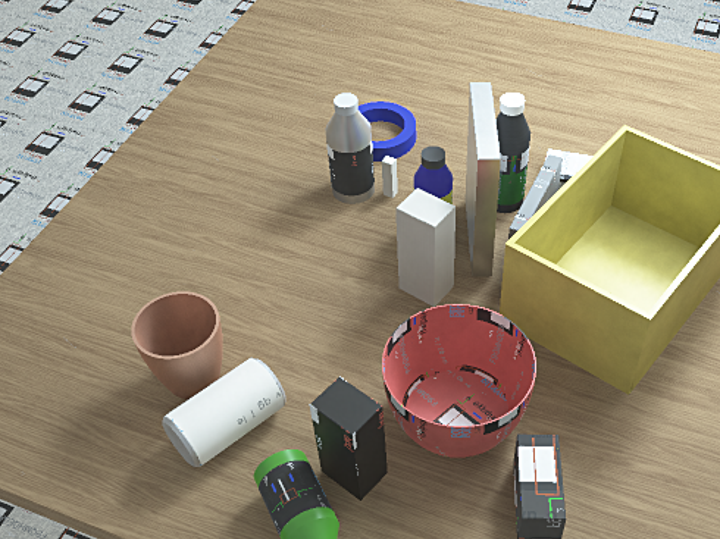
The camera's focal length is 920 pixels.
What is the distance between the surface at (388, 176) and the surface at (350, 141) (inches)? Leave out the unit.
3
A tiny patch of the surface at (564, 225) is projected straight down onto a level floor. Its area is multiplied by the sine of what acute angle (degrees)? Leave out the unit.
0
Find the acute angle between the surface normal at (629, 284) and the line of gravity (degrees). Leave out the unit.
0
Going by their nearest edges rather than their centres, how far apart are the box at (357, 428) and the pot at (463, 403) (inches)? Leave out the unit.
1
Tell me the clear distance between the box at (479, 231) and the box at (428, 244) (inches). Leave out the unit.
1
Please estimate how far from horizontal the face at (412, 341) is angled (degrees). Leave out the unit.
82
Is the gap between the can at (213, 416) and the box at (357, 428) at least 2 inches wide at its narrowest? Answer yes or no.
yes
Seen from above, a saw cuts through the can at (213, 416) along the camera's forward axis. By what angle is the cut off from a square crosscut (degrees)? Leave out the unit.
41
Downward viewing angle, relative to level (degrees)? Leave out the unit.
47
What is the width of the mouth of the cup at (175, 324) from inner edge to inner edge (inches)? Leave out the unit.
3
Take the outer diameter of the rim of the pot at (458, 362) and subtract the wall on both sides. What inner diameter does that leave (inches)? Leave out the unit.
6
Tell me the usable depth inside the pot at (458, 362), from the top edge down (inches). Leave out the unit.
4
